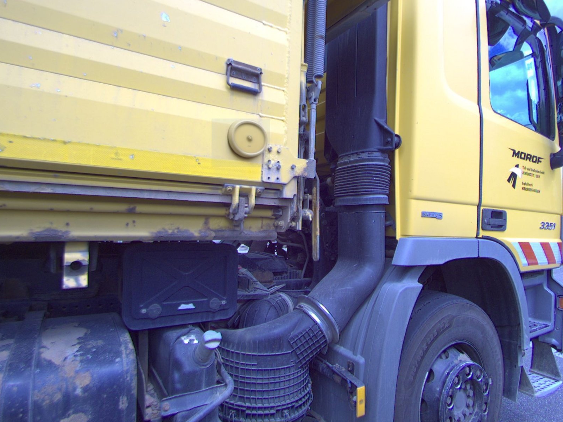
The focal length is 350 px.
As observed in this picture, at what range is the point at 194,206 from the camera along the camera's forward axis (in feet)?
3.68

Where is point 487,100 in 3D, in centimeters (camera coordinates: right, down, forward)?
(114, -59, 193)

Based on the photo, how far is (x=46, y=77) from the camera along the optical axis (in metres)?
1.11

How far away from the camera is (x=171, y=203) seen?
123 cm

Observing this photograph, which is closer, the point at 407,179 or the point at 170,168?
the point at 170,168

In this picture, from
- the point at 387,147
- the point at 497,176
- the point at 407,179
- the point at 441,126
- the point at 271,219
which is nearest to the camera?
the point at 407,179

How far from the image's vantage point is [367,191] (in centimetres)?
167

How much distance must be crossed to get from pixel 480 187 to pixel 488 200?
82 mm

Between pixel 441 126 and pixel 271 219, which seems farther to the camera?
pixel 271 219

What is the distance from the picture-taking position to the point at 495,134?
2.03 metres

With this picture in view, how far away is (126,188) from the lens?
109cm

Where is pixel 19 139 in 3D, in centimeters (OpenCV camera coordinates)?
(-81, -21, 106)

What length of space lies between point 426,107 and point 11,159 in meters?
1.70

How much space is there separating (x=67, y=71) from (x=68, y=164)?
30cm

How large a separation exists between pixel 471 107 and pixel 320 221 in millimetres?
1008

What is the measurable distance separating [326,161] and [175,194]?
3.48 feet

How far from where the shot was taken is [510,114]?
2.05m

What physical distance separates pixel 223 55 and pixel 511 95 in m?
1.60

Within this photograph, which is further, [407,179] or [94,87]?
[407,179]

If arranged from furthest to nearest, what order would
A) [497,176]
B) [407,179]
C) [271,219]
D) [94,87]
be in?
1. [271,219]
2. [497,176]
3. [407,179]
4. [94,87]

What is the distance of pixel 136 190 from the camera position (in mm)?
1151

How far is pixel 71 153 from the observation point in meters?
1.17

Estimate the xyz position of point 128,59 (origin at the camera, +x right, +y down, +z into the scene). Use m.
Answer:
(-0.45, -0.43, 1.02)
